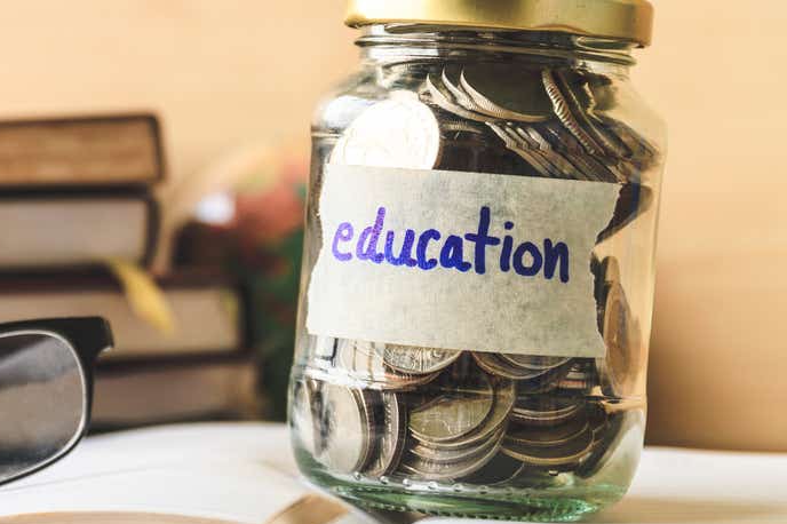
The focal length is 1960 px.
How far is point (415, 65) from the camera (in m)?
0.436
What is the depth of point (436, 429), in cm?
42.5
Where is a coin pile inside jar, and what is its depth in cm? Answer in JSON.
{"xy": [483, 386], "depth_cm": 42.2}
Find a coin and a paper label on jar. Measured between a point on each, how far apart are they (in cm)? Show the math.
Coin: pixel (391, 135), depth ≈ 42.7 cm
Paper label on jar: pixel (459, 260), depth ≈ 42.1 cm
Difference in the image plane ≈ 3.1 cm
Depth difference = 42.7 − 42.1 = 0.6 cm
Total distance = √(difference in the image plane² + depth difference²) = √(3.1² + 0.6²) = 3.2 cm
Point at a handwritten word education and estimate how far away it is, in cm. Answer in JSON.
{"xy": [452, 248], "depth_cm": 42.1}
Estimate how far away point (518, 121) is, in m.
0.419
